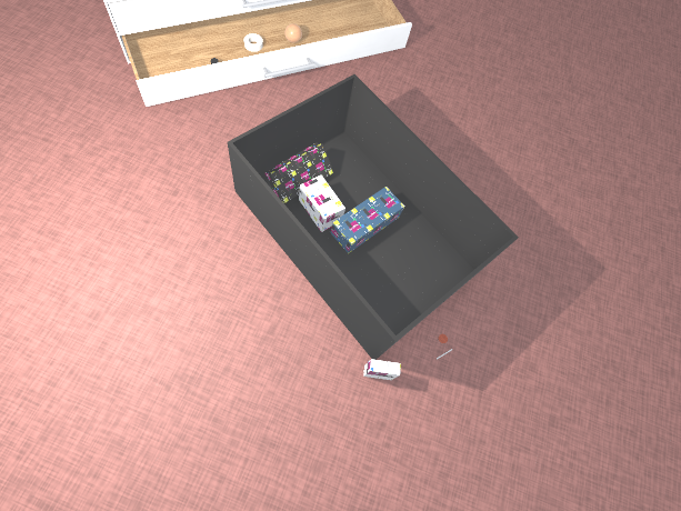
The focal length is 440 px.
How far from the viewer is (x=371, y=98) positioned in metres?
1.159

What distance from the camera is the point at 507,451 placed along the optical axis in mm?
1048

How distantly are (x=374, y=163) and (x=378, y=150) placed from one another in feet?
0.200

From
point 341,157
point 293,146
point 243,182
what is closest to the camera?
point 243,182

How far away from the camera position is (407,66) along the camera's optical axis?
1517 mm

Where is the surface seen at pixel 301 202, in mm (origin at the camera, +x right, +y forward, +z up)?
(-109, 1236, 149)

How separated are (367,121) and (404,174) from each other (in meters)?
0.184

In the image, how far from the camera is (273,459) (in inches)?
38.39

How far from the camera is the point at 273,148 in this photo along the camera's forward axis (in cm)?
117.4

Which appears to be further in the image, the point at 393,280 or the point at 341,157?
the point at 341,157

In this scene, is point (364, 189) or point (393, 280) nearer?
point (393, 280)

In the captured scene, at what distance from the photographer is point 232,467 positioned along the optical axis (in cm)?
95.8

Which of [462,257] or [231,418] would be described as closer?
[231,418]

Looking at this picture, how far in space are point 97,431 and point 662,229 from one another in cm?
165.7

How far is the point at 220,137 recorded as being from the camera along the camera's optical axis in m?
1.299

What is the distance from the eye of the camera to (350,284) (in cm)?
92.9

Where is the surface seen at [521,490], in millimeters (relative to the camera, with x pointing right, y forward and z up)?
(418, 1018, -542)

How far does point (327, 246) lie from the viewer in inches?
47.20

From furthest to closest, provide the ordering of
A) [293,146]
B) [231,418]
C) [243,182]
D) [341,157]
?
[341,157], [293,146], [243,182], [231,418]

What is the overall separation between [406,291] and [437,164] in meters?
0.338

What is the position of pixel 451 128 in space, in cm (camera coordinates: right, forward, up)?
(36.1, 143.0, 41.3)

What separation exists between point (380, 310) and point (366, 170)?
43.4 cm

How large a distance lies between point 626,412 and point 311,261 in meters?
0.888
